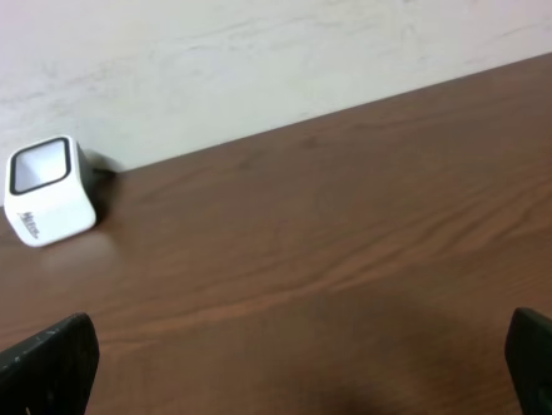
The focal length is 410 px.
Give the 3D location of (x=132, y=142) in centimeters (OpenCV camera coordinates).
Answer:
(-20.6, -9.4, 59.2)

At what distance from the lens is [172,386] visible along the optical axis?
28.4 centimetres

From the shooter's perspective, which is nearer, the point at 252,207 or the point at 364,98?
the point at 252,207

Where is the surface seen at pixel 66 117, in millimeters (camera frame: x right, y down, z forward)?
(-283, -123, 563)

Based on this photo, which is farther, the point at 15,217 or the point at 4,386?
the point at 15,217

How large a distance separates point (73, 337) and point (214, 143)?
0.54 m

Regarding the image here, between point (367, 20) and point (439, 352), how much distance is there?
1.480 feet

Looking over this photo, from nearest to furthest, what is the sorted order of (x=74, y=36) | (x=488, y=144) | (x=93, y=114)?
(x=488, y=144)
(x=74, y=36)
(x=93, y=114)

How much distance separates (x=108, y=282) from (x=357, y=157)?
0.30m

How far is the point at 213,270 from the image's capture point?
375mm

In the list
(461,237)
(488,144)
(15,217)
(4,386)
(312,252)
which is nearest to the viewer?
(4,386)

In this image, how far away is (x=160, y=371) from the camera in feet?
0.98

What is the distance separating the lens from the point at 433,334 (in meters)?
0.26

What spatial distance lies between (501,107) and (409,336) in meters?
0.36

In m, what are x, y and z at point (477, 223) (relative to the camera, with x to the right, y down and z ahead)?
(0.171, 0.014, 0.334)

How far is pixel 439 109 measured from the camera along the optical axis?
52.4 cm

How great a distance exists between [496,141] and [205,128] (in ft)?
1.25

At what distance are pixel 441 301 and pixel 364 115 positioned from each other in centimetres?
34.3

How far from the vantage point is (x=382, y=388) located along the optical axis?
0.796 feet

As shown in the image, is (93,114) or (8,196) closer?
(8,196)

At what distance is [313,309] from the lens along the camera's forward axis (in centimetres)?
30.7

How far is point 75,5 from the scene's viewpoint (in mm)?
495

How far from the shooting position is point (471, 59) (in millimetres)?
586
